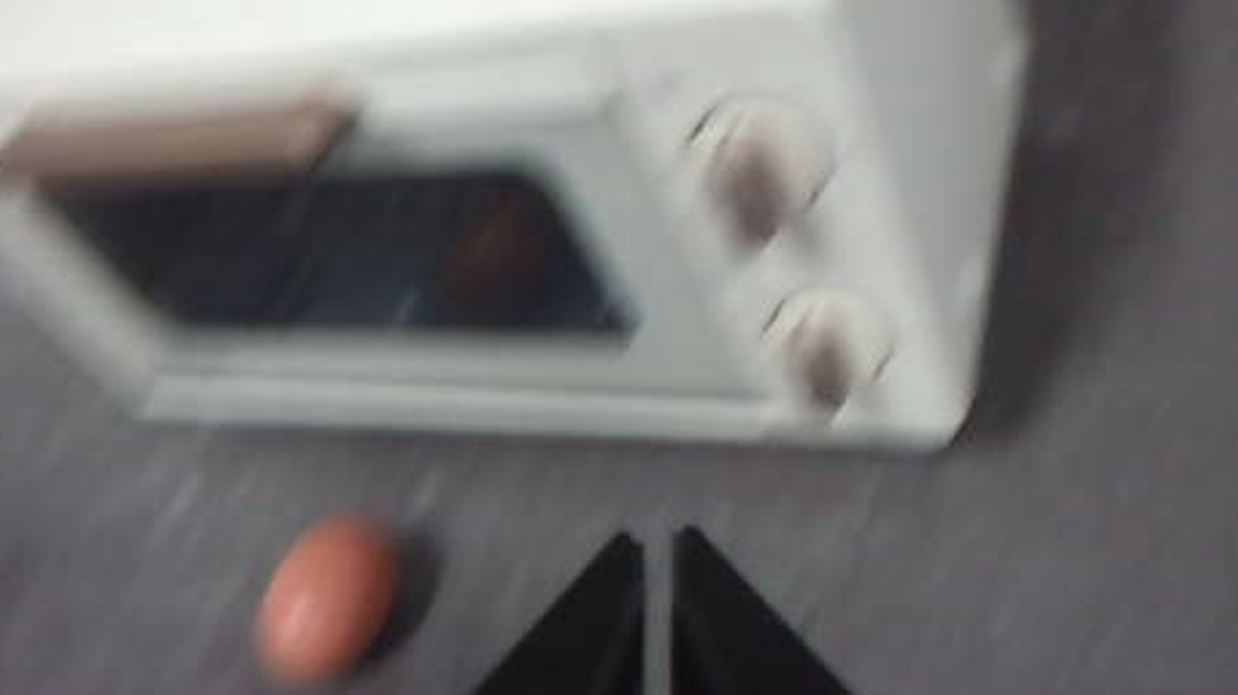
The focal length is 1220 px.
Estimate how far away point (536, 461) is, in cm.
47.7
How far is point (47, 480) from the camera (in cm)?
57.1
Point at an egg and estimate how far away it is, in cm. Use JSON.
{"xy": [328, 598], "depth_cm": 41.8}
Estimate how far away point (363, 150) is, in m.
0.361
